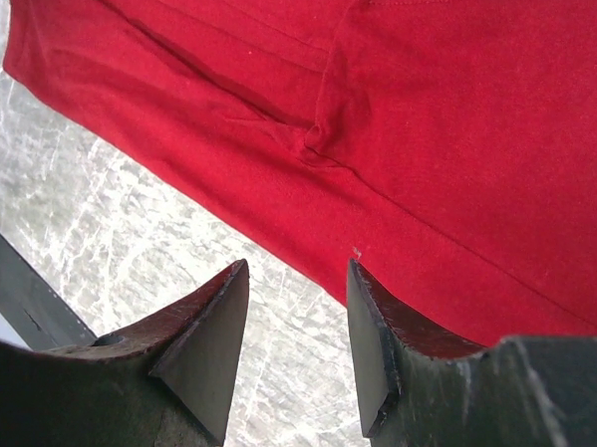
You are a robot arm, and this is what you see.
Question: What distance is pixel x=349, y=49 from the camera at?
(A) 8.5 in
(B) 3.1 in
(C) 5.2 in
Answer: A

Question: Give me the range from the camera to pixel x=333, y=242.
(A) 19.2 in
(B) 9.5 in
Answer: B

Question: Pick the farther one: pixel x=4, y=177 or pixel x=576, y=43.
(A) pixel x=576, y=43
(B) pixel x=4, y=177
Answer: B

